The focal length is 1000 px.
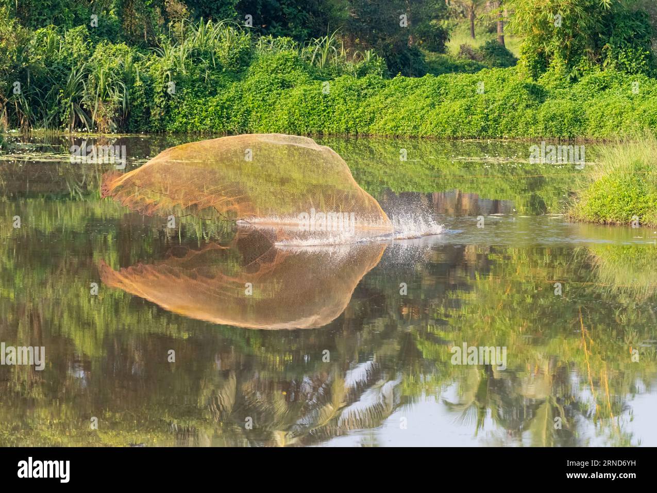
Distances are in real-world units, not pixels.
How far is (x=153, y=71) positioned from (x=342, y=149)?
305 inches

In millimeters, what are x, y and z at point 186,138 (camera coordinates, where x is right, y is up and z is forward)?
(-3886, 2960, 27415)

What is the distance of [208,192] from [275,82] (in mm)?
18935

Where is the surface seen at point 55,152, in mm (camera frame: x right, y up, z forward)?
(-6256, 2154, 22895)

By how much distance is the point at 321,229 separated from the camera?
500 inches

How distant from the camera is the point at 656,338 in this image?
8.07 meters

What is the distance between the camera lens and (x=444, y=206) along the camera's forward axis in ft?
51.7

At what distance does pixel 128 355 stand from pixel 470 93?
2392 cm

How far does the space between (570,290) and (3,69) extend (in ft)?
71.2

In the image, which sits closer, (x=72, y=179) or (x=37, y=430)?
(x=37, y=430)

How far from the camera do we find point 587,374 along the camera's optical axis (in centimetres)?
707

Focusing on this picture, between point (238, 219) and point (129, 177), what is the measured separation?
6.22ft

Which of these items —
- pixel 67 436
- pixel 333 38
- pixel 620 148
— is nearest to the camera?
pixel 67 436

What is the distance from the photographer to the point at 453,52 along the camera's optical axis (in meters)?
57.5

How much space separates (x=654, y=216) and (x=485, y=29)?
51040mm

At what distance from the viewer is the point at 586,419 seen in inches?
244

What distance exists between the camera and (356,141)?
28.0 metres

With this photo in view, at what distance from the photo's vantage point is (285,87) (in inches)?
1227

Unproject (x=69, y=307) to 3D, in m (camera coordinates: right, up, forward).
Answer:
(-2.29, -0.54, 8.82)

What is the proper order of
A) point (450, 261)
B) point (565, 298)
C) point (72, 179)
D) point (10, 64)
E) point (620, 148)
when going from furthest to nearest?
point (10, 64) > point (72, 179) > point (620, 148) > point (450, 261) > point (565, 298)

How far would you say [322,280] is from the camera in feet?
33.3

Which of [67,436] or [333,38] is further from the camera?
[333,38]

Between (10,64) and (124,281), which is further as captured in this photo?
(10,64)
